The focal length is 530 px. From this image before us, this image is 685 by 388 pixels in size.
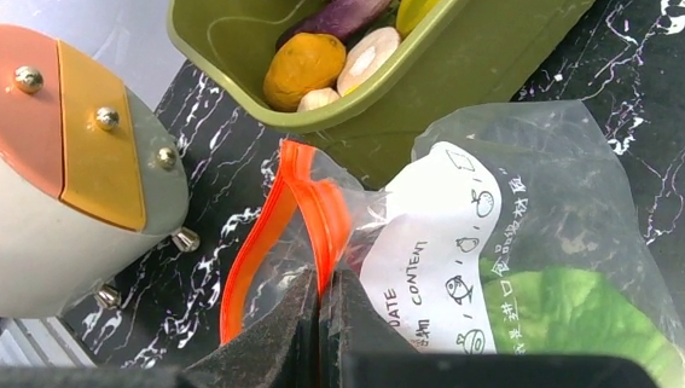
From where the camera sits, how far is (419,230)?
15.3 cm

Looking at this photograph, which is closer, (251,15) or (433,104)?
(433,104)

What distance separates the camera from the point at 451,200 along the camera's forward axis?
0.161m

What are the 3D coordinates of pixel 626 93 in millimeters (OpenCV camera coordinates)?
(218, -77, 399)

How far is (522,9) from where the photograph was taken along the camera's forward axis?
0.350 meters

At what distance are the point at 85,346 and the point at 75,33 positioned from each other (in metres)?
0.386

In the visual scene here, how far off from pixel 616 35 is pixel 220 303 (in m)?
0.432

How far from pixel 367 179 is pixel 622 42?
0.768 feet

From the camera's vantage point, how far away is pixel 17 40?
484 mm

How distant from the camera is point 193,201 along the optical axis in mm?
606

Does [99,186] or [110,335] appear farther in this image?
[110,335]

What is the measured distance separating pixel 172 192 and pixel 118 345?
184 millimetres

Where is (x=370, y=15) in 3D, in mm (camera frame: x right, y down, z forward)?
(26, -167, 497)

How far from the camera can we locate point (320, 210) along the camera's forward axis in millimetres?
133

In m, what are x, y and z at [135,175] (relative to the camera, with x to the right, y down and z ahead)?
(-0.199, -0.017, 0.508)

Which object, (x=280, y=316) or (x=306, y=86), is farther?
(x=306, y=86)

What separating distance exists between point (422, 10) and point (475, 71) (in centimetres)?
12.7

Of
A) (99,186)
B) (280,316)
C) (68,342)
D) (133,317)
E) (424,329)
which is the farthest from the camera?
(68,342)

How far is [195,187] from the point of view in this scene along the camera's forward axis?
2.020 ft

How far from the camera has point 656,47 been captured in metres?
0.402

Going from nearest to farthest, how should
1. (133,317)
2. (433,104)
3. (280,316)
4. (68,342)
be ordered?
1. (280,316)
2. (433,104)
3. (133,317)
4. (68,342)

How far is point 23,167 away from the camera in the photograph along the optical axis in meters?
0.406

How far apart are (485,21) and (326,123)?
121mm
